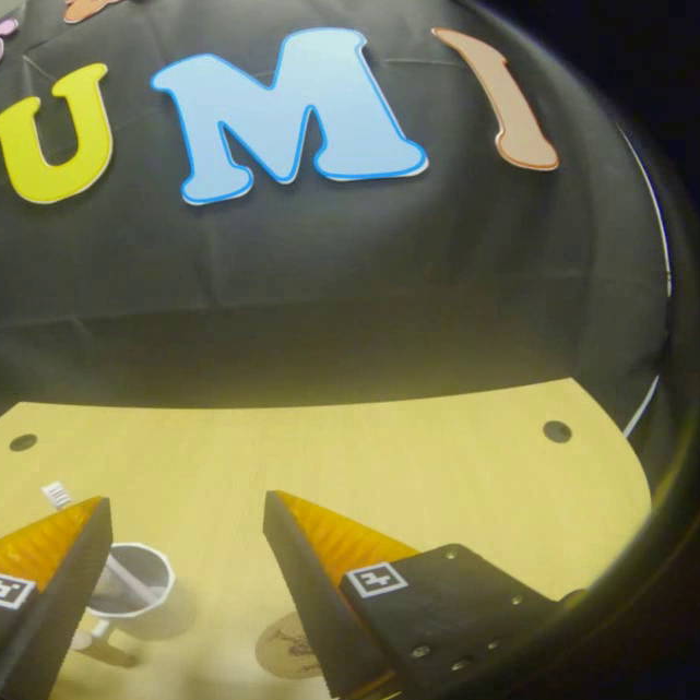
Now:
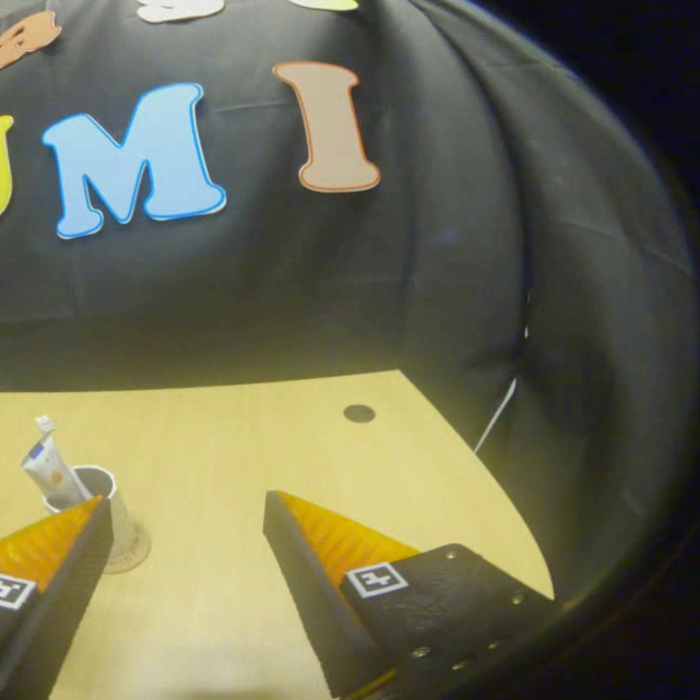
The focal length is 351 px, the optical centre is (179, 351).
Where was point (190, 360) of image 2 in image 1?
[369, 370]
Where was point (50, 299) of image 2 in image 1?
[176, 286]
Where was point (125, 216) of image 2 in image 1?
[286, 174]
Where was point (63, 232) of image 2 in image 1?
[192, 195]
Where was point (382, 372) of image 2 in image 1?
[558, 381]
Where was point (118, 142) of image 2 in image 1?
[265, 83]
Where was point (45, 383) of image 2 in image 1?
[161, 396]
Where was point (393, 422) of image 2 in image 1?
[587, 442]
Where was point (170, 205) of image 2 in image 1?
[352, 163]
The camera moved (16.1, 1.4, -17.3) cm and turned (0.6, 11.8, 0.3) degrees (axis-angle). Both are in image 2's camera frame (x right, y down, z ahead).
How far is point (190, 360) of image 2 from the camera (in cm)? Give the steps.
Same point in image 1: (369, 370)
Lens distortion: too large to triangulate
Depth by eye ≈ 69.5 cm
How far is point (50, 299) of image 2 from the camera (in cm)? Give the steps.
Same point in image 1: (176, 286)
Lens distortion: too large to triangulate
Depth by eye ≈ 72.9 cm
